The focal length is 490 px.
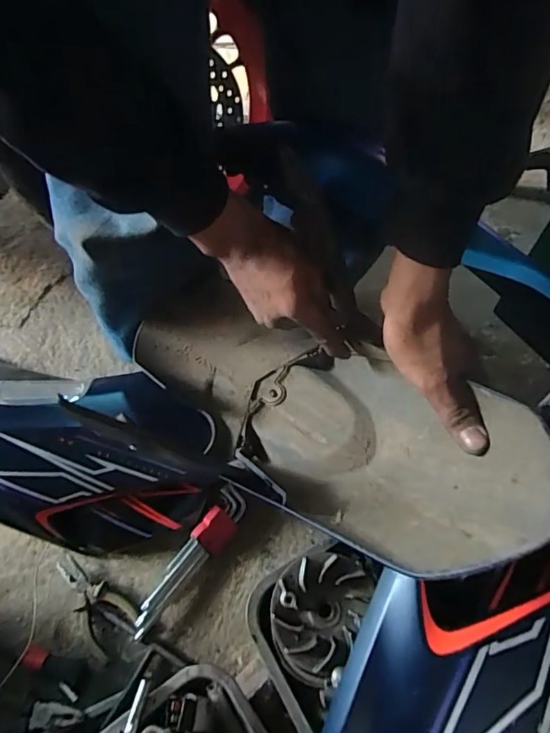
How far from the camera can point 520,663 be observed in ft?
1.06

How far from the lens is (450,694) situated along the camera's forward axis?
12.89 inches

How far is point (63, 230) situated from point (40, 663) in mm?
507

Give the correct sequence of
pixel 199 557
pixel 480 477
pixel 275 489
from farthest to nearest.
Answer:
pixel 199 557 > pixel 275 489 > pixel 480 477

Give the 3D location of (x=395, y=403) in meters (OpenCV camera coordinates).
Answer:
(0.106, 0.033, 0.431)

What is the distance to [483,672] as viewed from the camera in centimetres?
32.5

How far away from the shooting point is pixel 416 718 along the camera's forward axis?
333mm

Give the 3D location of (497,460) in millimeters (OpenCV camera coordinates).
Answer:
(141, 60, 311)

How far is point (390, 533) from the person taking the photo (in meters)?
0.34

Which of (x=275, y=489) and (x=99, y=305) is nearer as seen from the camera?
(x=275, y=489)

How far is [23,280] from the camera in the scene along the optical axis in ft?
3.09

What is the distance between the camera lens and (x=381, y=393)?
0.45 metres

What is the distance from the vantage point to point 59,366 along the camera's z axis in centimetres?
83.3

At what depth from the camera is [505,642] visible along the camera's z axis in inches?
12.87

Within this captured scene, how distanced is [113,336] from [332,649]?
413 mm

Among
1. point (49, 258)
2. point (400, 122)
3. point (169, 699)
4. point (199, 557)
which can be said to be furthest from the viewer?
point (49, 258)

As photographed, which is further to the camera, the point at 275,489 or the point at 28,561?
the point at 28,561

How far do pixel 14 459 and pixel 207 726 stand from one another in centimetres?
37.9

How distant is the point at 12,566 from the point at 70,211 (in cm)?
49.5

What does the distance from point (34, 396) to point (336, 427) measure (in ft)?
1.37

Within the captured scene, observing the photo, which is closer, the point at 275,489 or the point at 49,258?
the point at 275,489

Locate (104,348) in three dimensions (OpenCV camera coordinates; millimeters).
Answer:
(-296, -32, 855)

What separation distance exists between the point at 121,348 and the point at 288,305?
0.30 m
